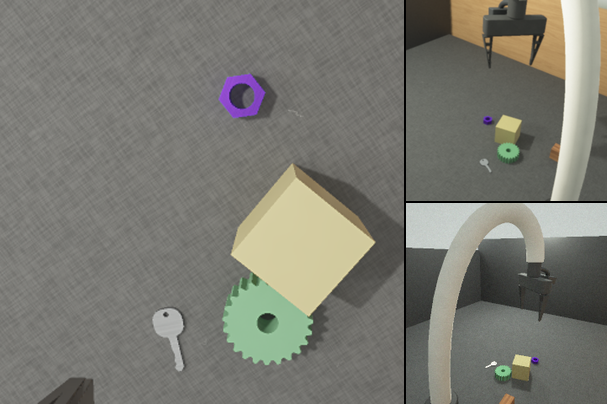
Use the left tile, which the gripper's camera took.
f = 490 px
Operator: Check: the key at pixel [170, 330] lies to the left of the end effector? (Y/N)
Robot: Y
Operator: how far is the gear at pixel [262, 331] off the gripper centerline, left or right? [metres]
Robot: 0.015 metres left
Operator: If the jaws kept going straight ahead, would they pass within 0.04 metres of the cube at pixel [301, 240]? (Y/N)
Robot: Y
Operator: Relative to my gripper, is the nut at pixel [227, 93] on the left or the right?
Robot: Left
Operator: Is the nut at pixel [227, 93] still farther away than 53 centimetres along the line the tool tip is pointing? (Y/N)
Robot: N
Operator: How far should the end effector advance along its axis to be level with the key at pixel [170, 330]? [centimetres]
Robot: 22.9 centimetres
